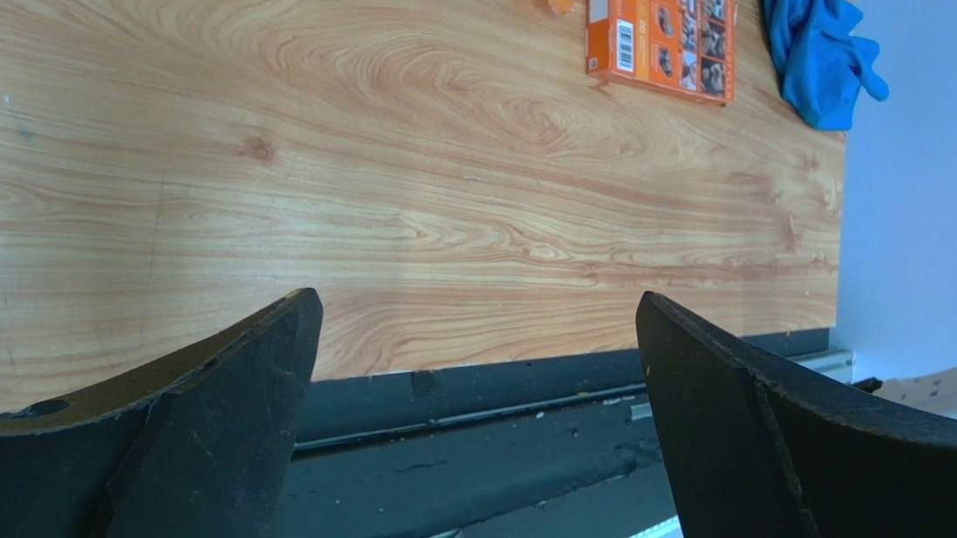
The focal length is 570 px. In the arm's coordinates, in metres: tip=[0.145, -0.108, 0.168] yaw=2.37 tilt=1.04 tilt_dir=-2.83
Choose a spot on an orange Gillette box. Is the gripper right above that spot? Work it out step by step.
Orange Gillette box: pixel (661, 28)
Spot straight below the gripper: (270, 265)
Offset right in the image ≈ 0.286 m
Offset up in the image ≈ 0.174 m
Image right, in the arm's axes = (cos(yaw), sin(yaw)) = (cos(2.37), sin(2.37)) = (-0.717, 0.697)
Image up, in the arm's axes = (-sin(yaw), cos(yaw)) = (-0.697, -0.717)
Move = offset right × image right + offset up × image up = 0.286 × (-0.717, 0.697) + 0.174 × (-0.697, -0.717) = (-0.326, 0.075) m
New position = tip + move = (0.145, -0.108) + (-0.326, 0.075) = (-0.181, -0.033) m
Distance to move = √((-0.326)² + 0.075²) = 0.335 m
Lined up (within 0.02 m)? 0.335 ≥ 0.02, so no
